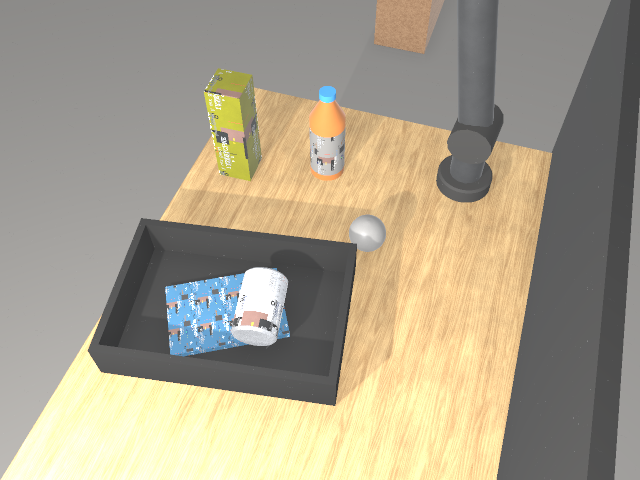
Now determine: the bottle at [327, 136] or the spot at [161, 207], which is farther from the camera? spot at [161, 207]
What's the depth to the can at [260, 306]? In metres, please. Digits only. 1.027
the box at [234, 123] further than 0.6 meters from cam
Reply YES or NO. YES
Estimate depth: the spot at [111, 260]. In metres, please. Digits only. 2.306
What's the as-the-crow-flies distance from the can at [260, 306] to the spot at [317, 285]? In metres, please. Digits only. 0.152
